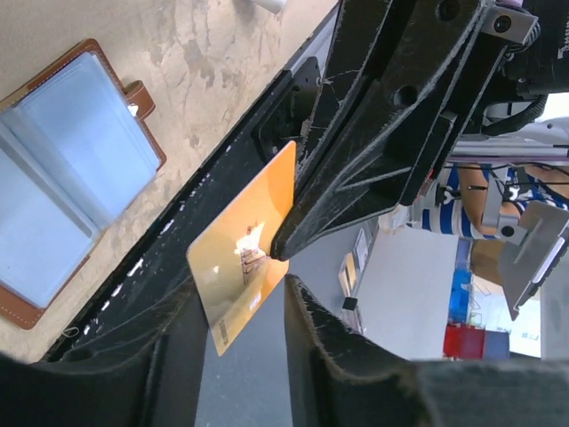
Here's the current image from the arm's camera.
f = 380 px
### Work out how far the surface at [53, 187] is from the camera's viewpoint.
224 millimeters

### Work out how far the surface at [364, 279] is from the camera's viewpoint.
1058 millimeters

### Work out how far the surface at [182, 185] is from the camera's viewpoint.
342 millimeters

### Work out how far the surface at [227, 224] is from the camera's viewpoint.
108 millimeters

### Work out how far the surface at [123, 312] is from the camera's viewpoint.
288 millimeters

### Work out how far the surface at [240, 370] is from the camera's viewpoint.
448 millimeters

